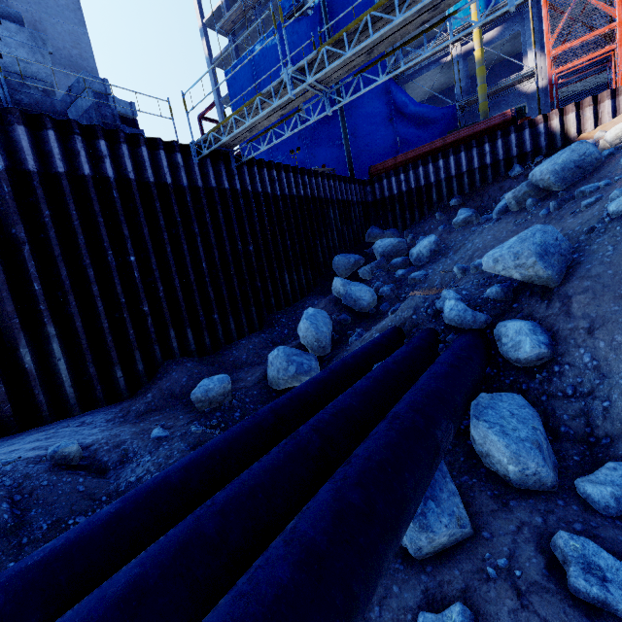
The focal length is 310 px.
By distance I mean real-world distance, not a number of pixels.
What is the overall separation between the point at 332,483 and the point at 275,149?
3127 cm

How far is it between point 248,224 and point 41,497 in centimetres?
902

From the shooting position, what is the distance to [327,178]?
49.5 ft

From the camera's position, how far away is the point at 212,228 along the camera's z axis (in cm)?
988

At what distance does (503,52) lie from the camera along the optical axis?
21281mm

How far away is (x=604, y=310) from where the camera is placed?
4.56 meters

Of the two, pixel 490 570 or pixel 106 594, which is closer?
pixel 106 594

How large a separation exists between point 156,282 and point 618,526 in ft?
30.6

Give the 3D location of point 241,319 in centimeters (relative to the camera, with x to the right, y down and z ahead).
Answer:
(-235, 28, 1051)

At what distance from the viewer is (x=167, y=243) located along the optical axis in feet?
28.5

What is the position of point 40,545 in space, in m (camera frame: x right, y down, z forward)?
(-3.26, 2.82, 3.74)

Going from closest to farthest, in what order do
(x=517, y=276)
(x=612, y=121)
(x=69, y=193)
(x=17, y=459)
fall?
(x=17, y=459) < (x=517, y=276) < (x=69, y=193) < (x=612, y=121)

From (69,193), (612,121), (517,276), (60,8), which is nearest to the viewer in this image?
(517,276)

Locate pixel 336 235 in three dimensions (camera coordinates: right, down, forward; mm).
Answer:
(1280, -3744, 15461)

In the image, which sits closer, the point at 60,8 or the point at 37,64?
the point at 37,64

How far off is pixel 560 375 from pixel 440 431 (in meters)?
2.63

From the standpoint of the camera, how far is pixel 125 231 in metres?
7.87

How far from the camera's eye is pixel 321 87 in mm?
7695

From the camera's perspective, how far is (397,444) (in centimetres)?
279

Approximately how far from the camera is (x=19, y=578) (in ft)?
6.90

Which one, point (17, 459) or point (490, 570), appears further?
point (17, 459)

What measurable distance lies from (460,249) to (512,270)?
601cm

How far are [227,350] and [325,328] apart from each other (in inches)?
125
